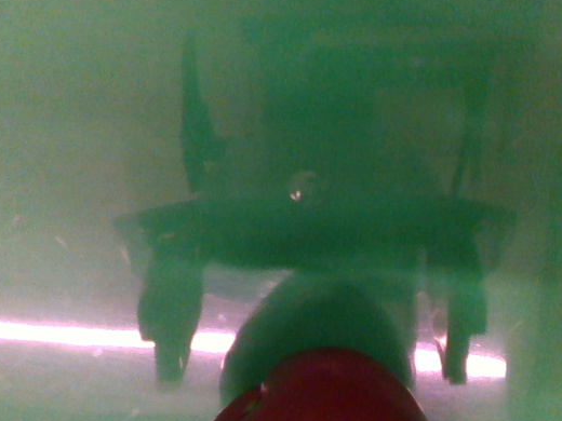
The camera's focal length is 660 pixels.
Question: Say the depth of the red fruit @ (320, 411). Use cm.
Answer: 12.9 cm

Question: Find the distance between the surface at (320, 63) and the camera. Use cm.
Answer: 14.8 cm

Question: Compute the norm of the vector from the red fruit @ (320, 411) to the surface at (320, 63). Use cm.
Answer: 7.5 cm

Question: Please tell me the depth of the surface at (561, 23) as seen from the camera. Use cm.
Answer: 14.3 cm

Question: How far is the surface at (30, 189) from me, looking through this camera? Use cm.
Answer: 15.9 cm

